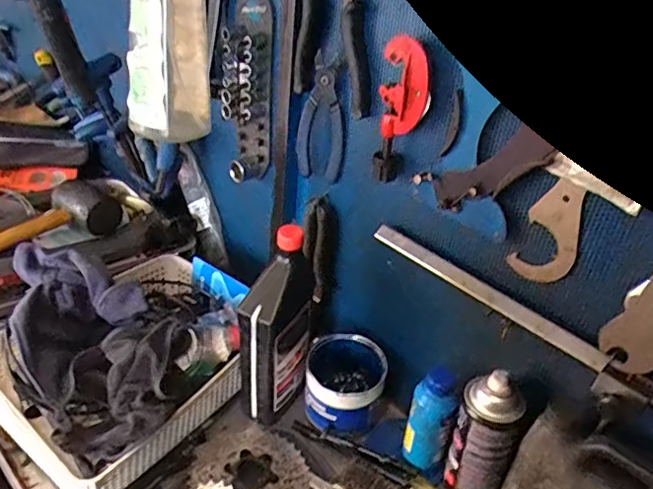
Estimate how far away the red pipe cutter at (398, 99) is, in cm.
58.3
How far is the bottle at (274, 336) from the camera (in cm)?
69.2
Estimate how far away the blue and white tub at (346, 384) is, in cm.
73.7
